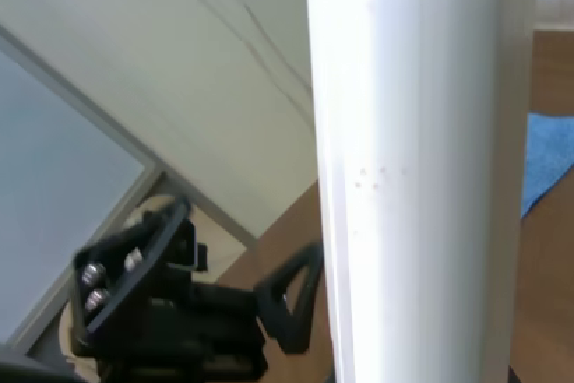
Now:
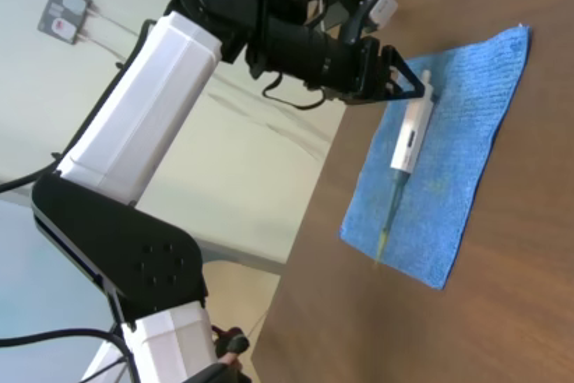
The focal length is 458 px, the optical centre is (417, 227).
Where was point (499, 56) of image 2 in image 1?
[562, 136]
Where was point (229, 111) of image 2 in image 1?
[258, 65]
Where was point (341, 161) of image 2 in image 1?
hidden
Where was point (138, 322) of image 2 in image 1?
hidden
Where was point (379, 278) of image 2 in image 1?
hidden
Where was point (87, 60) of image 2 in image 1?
out of view
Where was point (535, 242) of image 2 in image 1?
[547, 310]
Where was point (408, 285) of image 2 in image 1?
hidden
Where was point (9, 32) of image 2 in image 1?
out of view
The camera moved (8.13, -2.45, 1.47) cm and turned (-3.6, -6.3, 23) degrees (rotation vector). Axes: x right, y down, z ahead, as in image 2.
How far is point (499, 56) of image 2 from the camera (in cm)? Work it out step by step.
Same point in image 1: (562, 136)
Lens distortion: small
With the camera's turn undone = (562, 136) rotated by (3.6, 6.3, -23) degrees = (565, 39)
Shift in x = 565 - 499 = 66 px
Pixels from centre = 565 - 417 = 148 px
Depth = (focal length * move right - pixels from centre * move ahead) / shift = (458 * 8.13 - 148 * 1.47) / 66 = (3723.54 - 217.56) / 66 = 3505.98 / 66 = 53.1 cm
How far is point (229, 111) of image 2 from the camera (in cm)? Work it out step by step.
Same point in image 1: (258, 65)
Lens distortion: small
With the camera's turn undone = (258, 65) rotated by (3.6, 6.3, -23) degrees = (254, 104)
Shift in x = 254 - 229 = 25 px
Pixels from centre = 254 - 417 = -163 px
Depth = (focal length * move right - pixels from centre * move ahead) / shift = (458 * 8.13 - (-163) * 1.47) / 25 = (3723.54 - (-239.61)) / 25 = 3963.15 / 25 = 158.5 cm
